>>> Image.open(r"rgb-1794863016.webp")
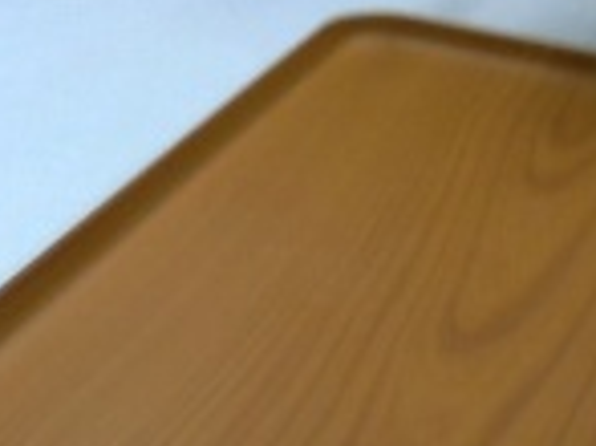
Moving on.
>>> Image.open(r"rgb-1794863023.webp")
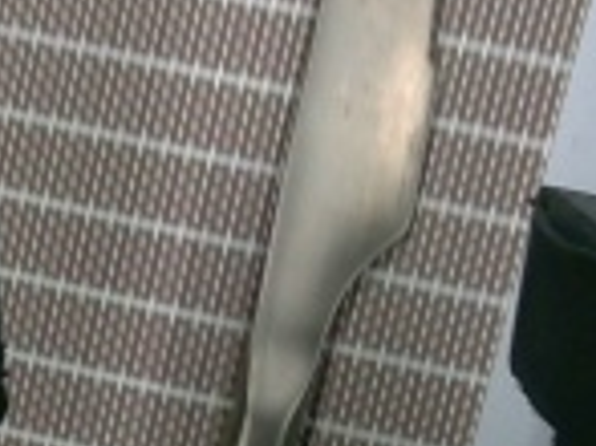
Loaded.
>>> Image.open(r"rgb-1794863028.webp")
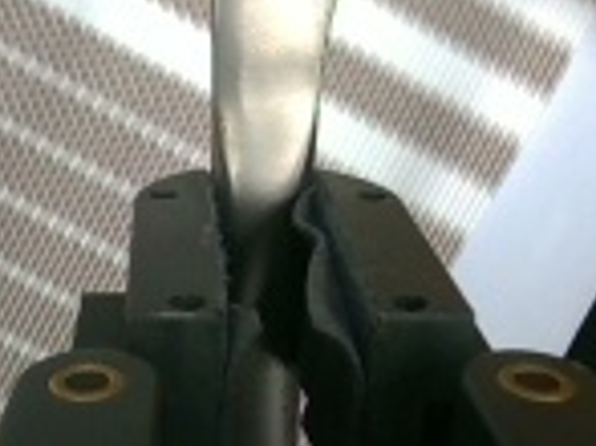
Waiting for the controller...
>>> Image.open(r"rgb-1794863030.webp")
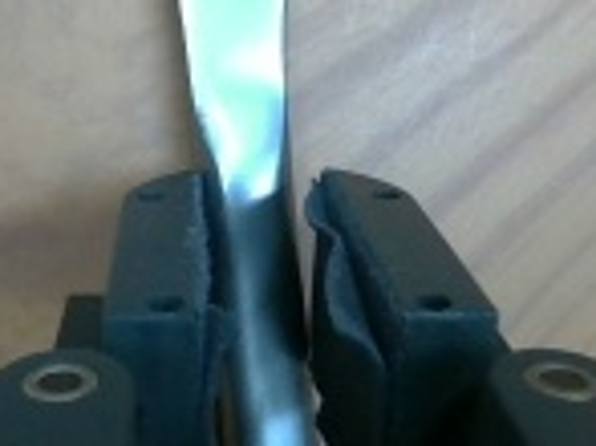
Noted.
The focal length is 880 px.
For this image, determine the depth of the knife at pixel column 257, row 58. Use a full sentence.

The knife at pixel column 257, row 58 is at a depth of 0.101 m.

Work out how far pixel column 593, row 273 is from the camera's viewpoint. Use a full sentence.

From the viewpoint of this photo, pixel column 593, row 273 is 0.130 m away.

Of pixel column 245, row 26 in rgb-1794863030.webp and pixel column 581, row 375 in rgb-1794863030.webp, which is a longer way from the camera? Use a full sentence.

Of pixel column 245, row 26 in rgb-1794863030.webp and pixel column 581, row 375 in rgb-1794863030.webp, the camera is farther from pixel column 245, row 26 in rgb-1794863030.webp.

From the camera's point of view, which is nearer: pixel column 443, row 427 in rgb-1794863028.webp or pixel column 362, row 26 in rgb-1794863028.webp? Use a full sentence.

From the camera's viewpoint, the closer of pixel column 443, row 427 in rgb-1794863028.webp and pixel column 362, row 26 in rgb-1794863028.webp is pixel column 443, row 427 in rgb-1794863028.webp.

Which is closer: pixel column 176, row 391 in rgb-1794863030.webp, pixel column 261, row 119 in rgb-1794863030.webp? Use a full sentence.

Between pixel column 176, row 391 in rgb-1794863030.webp and pixel column 261, row 119 in rgb-1794863030.webp, the one more in the foreground is pixel column 176, row 391 in rgb-1794863030.webp.

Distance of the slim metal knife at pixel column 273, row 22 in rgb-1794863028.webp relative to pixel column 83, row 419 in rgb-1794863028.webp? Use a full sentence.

The 3D distance between pixel column 83, row 419 in rgb-1794863028.webp and the slim metal knife at pixel column 273, row 22 in rgb-1794863028.webp comes to 0.047 m.

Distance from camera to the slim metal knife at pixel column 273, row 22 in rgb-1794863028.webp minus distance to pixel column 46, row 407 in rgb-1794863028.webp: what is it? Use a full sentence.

The depth offset of the slim metal knife at pixel column 273, row 22 in rgb-1794863028.webp relative to pixel column 46, row 407 in rgb-1794863028.webp is 0.024 m.

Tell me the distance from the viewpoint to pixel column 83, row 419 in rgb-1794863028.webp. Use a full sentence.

Pixel column 83, row 419 in rgb-1794863028.webp sits 0.067 m from the camera.

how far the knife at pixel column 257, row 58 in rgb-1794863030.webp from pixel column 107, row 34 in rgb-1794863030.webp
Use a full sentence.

The 3D distance between the knife at pixel column 257, row 58 in rgb-1794863030.webp and pixel column 107, row 34 in rgb-1794863030.webp comes to 0.019 m.

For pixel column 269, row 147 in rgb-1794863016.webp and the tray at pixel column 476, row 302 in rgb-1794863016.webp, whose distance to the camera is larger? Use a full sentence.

Out of pixel column 269, row 147 in rgb-1794863016.webp and the tray at pixel column 476, row 302 in rgb-1794863016.webp, the one further from the camera is pixel column 269, row 147 in rgb-1794863016.webp.

